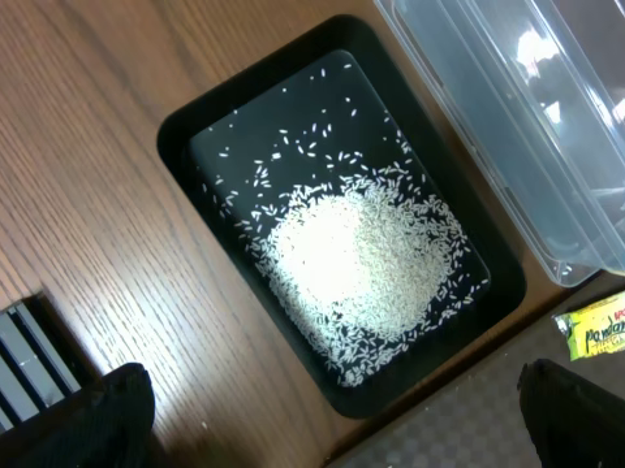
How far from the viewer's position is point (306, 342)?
0.351m

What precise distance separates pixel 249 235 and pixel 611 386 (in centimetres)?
35.4

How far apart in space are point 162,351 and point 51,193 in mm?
150

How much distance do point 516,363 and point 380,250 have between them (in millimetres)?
160

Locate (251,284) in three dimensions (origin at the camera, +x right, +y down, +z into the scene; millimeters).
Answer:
(-48, 40, 344)

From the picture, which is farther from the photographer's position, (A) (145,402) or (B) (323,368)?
(B) (323,368)

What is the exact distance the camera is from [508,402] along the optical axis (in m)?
0.365

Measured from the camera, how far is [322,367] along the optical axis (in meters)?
0.353

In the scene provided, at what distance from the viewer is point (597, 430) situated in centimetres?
6.7

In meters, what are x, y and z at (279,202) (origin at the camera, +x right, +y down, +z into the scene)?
(-0.027, -0.026, 0.348)

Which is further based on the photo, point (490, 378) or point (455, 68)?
point (490, 378)

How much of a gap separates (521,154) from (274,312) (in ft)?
0.755

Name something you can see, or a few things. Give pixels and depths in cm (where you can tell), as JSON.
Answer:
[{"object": "clear tub", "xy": [565, 117]}, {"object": "black tray", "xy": [194, 124], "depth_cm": 33.7}]

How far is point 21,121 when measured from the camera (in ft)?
1.092

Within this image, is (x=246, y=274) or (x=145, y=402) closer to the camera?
(x=145, y=402)

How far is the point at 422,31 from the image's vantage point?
34.6cm

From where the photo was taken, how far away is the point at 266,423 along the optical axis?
1.148 ft

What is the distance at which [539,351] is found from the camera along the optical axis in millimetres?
368
